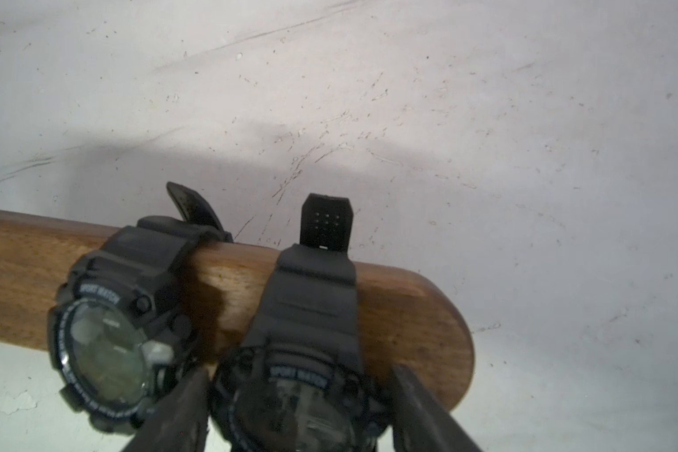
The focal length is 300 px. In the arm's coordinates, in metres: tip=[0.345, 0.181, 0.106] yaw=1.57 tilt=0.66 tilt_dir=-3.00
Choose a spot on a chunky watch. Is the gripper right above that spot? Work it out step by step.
Chunky watch: pixel (290, 407)
Going straight down, the gripper lands at: (297, 382)
Gap right in the image ≈ -0.001 m
Gap up in the image ≈ -0.003 m
Image right, in the arm's axes = (cos(yaw), sin(yaw)) = (cos(1.57), sin(1.57)) = (0.001, 1.000)
Image up, in the arm's axes = (-sin(yaw), cos(yaw)) = (-1.000, 0.001)
Move = gap right × image right + gap up × image up = -0.001 × (0.001, 1.000) + (-0.003) × (-1.000, 0.001) = (0.003, -0.001) m
New position = tip + move = (0.345, 0.181) + (0.003, -0.001) = (0.348, 0.180) m
Distance to move = √(0.003² + (-0.001)²) = 0.003 m
Lined up (within 0.02 m)? 0.003 < 0.02, so yes
